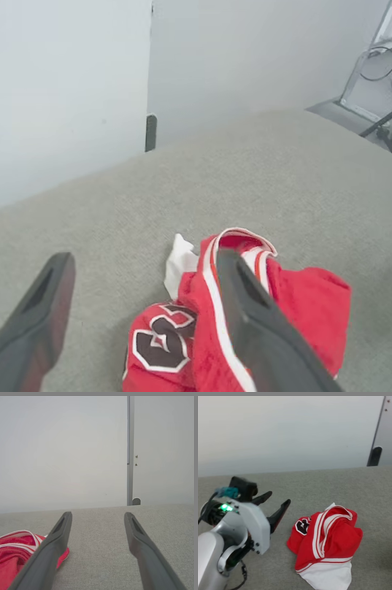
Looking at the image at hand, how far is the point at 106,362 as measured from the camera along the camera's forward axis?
0.28m

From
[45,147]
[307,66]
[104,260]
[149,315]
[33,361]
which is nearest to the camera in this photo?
[33,361]

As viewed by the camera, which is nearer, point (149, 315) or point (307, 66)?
point (149, 315)

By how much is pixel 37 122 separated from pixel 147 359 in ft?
1.54

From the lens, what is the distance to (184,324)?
0.823ft

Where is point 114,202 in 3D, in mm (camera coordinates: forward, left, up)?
(402, 93, -8)

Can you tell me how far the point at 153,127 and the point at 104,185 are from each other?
0.43m

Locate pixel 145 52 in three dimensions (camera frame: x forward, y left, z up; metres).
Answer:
(0.648, 0.094, 0.260)

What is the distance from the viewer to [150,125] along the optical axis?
0.82 metres

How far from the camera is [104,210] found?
392mm

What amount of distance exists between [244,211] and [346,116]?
117.5 cm

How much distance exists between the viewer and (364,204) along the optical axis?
0.46 meters

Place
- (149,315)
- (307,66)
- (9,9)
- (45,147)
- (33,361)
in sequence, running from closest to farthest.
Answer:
(33,361) < (149,315) < (9,9) < (45,147) < (307,66)

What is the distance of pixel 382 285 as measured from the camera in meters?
0.38

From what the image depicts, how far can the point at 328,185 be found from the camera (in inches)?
18.65

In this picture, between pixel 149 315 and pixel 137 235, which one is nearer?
pixel 149 315

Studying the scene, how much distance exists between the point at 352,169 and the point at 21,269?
1.416ft

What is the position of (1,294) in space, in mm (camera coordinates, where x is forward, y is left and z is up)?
(305, 177, -90)

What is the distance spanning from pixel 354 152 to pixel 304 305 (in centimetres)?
36.1

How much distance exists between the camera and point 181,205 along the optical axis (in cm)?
40.9

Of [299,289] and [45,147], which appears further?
[45,147]

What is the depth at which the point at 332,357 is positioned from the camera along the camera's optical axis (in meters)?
0.24

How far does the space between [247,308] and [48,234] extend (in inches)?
12.74
